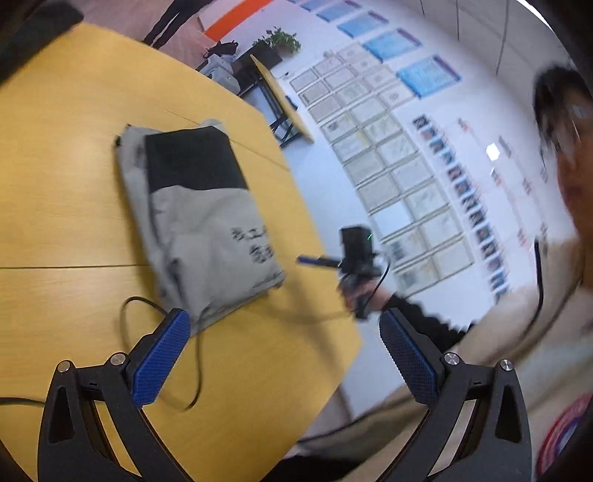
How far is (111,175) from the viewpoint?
21.5cm

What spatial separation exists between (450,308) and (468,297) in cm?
19.2

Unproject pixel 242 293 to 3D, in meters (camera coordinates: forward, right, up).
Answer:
(0.319, -0.066, -0.072)

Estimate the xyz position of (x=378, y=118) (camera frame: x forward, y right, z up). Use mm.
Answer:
(1750, 841, 1155)

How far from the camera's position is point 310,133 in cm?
202.2

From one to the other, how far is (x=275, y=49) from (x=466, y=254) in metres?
2.864

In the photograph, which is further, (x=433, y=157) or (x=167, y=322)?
(x=433, y=157)

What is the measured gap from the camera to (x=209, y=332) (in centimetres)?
26.0

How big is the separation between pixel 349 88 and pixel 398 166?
957mm

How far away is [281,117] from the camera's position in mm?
1946

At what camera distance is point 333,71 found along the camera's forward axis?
1.854 m

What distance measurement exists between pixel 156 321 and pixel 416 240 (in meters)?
1.897

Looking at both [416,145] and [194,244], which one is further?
[416,145]

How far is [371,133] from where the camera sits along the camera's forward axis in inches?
70.76

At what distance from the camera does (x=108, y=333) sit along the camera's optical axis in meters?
0.153

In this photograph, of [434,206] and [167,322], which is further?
[434,206]

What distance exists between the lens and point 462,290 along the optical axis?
145.8 centimetres
